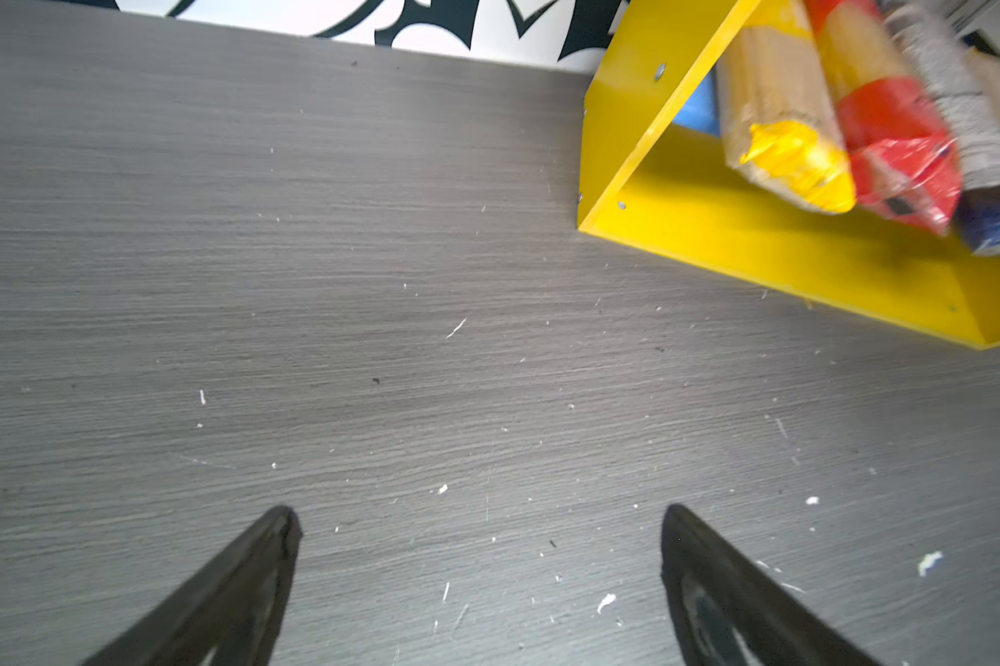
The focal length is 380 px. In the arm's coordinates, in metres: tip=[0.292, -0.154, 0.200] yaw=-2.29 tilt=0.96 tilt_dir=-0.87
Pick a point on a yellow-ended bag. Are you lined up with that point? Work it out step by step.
Yellow-ended bag: at (784, 145)
Where the gripper would land, going straight down: (415, 525)
Offset right in the picture ≈ 0.186 m
Offset up in the picture ≈ 0.181 m
Picture right, in the arm's axes = (cos(yaw), sin(yaw)) = (cos(-2.29), sin(-2.29)) = (-0.659, -0.752)
Picture up, in the arm's axes = (-sin(yaw), cos(yaw)) = (0.752, -0.659)
Move = offset right × picture right + offset up × picture up = 0.186 × (-0.659, -0.752) + 0.181 × (0.752, -0.659) = (0.014, -0.259) m
Target = tip + move = (0.292, -0.154) + (0.014, -0.259) = (0.306, -0.413) m
Length of the move = √(0.014² + (-0.259)²) = 0.259 m
Lined up (within 0.02 m)? 0.259 ≥ 0.02, so no
